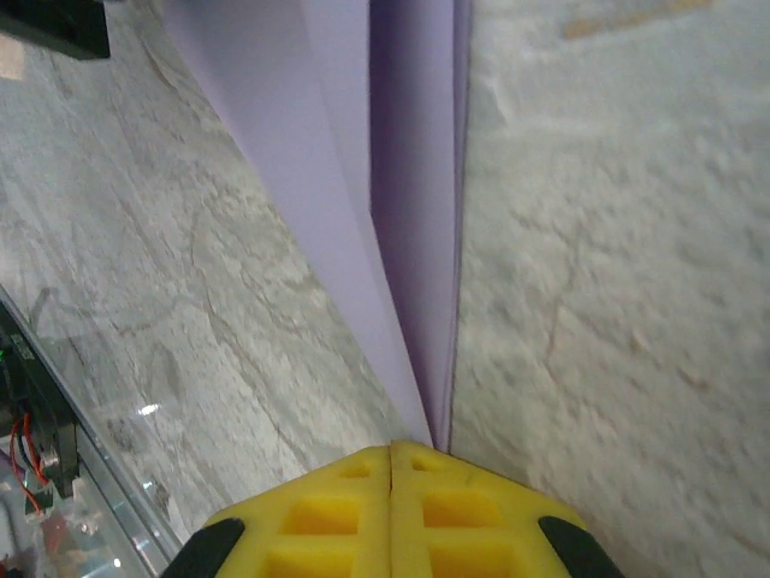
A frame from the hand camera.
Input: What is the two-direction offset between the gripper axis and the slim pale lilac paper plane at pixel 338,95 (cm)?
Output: Move 1.0 cm to the left and 6.7 cm up.
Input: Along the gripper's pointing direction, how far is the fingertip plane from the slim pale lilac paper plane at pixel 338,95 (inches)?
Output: About 1.1 in, forward only.
